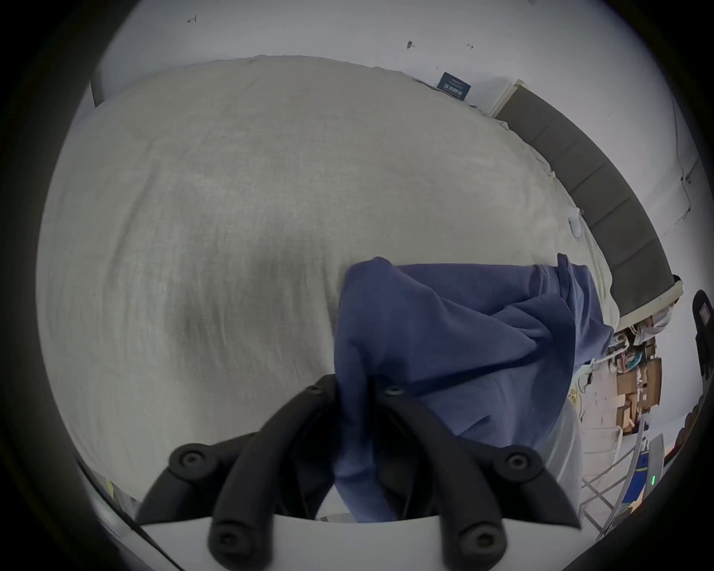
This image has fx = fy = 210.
<question>I want to know how far pixel (391,115) is from pixel (355,140). [centimeters] Roughly is fine.</question>
<answer>14 cm</answer>
<question>What distance is pixel (185,181) from the camera at? [centimeters] Roughly is fine.</question>
<answer>12 cm</answer>
<question>I'm wondering how far pixel (488,247) is from pixel (368,329). [centimeters] Roughly is fine.</question>
<answer>18 cm</answer>
<question>Depth estimate for pixel (391,115), please. [centimeters] Roughly is fine.</question>
<answer>26 cm</answer>
<question>Along the viewing direction, how far away is pixel (393,315)? [centimeters] Roughly is fine.</question>
<answer>11 cm</answer>
<question>Tell me the distance from the viewpoint to pixel (368,329). [centimeters] Roughly is fine.</question>
<answer>11 cm</answer>
<question>Estimate how far from the lens pixel (488,247) is. [centimeters] Roughly is fine.</question>
<answer>20 cm</answer>
<question>which is deeper pixel (280,419) or pixel (355,140)</question>
<answer>Pixel (355,140)</answer>
